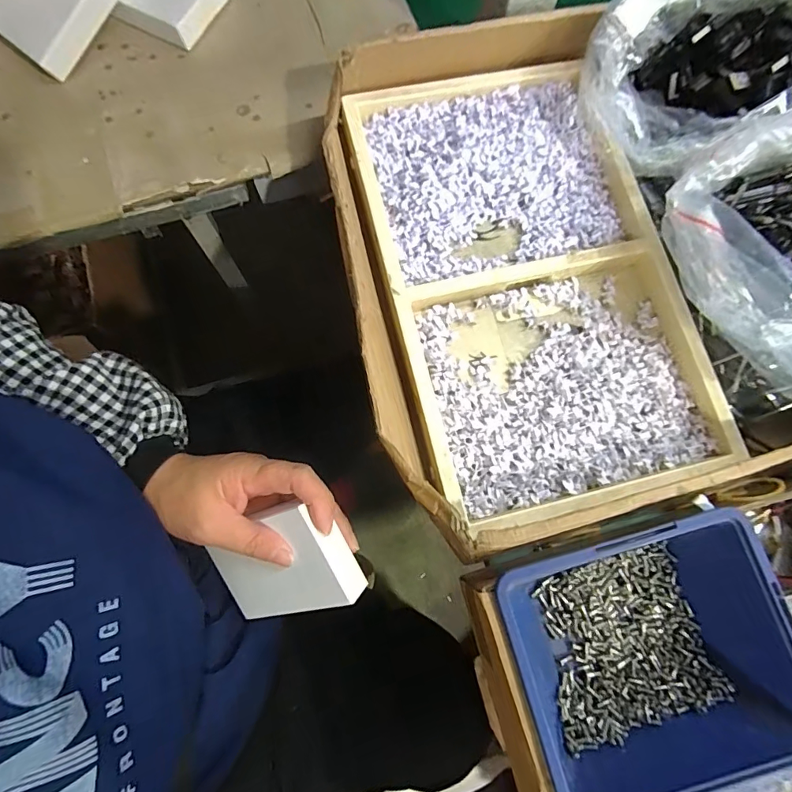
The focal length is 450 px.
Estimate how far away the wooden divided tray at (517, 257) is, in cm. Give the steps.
Edge pixels: (470, 76), (597, 507)
Physical span ≈ 30.9 cm
Span in pixels = √((597 − 470)² + (507 − 76)²) = 449 px
Depth = focal length × physical span ÷ span in pixels = 450 × 30.9 ÷ 449 = 31.0 cm
